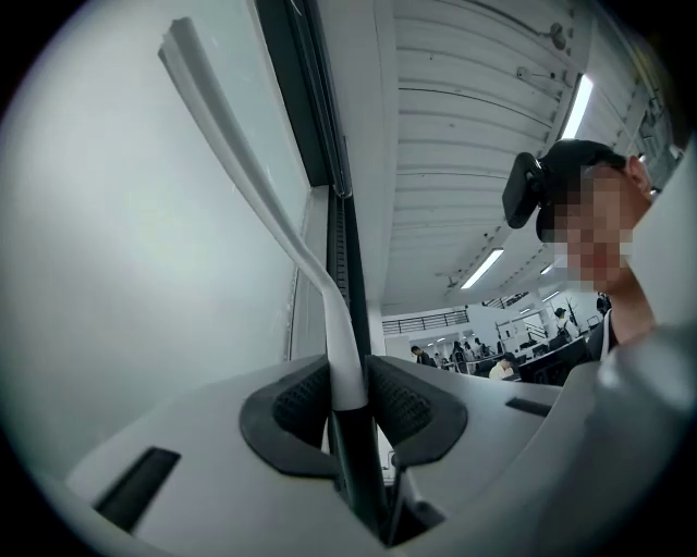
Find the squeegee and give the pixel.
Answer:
[235, 152]

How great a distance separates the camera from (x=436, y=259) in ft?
8.211

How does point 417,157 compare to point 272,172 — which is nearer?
point 272,172

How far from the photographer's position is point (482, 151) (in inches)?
41.94

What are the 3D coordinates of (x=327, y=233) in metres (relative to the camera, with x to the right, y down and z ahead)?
(-0.049, -0.094, 0.350)

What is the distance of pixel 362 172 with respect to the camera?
3.841ft

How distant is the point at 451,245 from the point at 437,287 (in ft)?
4.689

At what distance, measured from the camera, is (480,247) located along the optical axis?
2282 mm

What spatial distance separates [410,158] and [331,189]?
1.258 metres

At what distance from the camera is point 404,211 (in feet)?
5.638

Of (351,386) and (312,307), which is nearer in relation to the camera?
(351,386)

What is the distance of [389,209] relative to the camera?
153.2 centimetres

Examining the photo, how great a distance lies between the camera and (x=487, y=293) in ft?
11.919

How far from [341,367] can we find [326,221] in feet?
1.084

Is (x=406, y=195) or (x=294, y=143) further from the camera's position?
(x=406, y=195)

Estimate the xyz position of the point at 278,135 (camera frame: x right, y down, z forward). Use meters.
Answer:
(-0.146, -0.289, 0.258)

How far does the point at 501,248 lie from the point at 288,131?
2.764 metres

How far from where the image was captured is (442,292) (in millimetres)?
3632
